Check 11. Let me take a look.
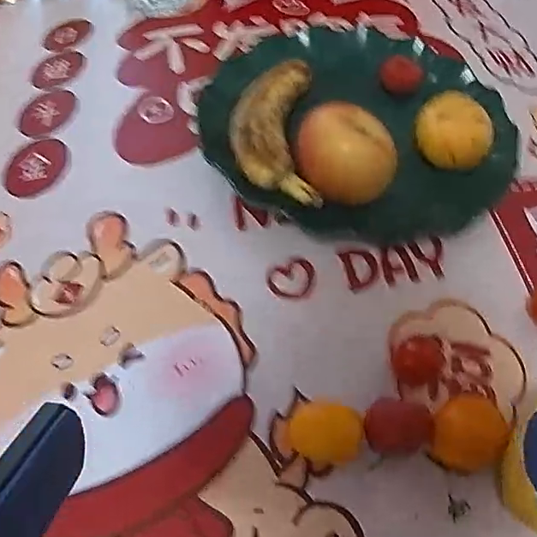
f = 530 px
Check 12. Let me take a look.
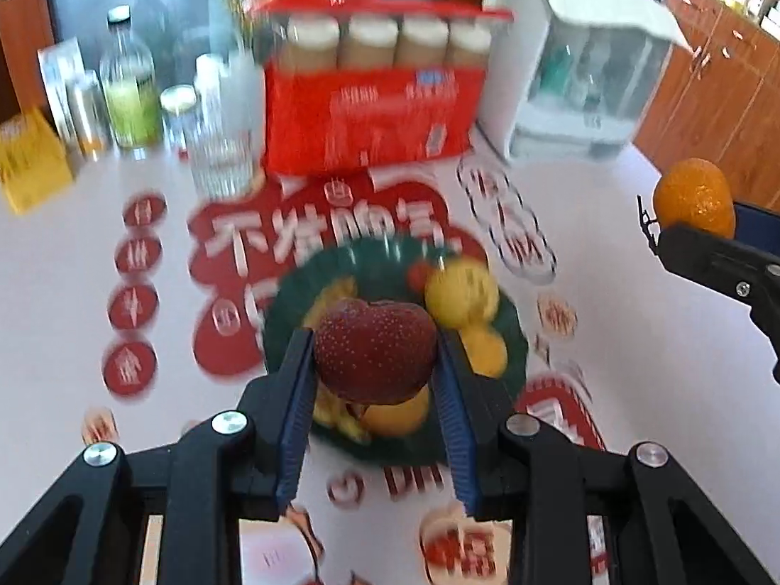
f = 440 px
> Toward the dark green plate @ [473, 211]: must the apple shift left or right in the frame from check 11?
right
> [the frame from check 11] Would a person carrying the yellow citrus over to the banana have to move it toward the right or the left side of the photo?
left
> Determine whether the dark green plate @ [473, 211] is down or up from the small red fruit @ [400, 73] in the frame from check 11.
down
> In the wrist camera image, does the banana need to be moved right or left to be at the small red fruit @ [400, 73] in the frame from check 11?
right
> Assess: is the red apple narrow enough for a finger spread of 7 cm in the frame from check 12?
yes
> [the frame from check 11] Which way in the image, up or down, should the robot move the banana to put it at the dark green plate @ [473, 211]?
down
